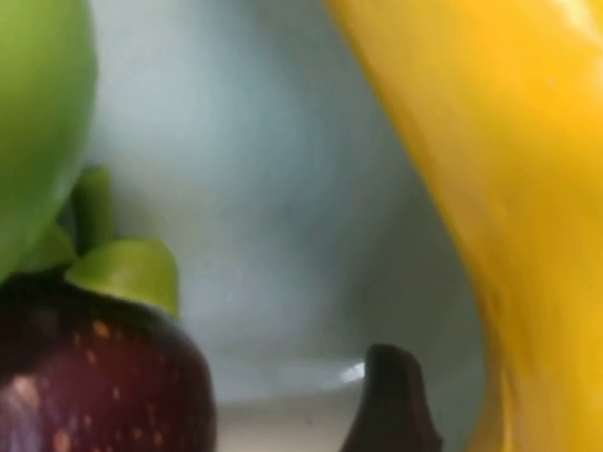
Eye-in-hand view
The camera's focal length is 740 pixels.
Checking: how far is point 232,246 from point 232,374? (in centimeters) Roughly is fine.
Approximately 4 centimeters.
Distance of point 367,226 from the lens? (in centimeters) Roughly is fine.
15 centimeters, roughly.
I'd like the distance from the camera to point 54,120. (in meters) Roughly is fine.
Its depth is about 0.10 meters.
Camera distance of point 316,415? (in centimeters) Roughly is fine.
Looks like 18 centimeters.
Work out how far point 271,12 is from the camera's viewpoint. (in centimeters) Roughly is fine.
About 13 centimeters.
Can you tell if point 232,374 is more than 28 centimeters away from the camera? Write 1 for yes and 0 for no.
0
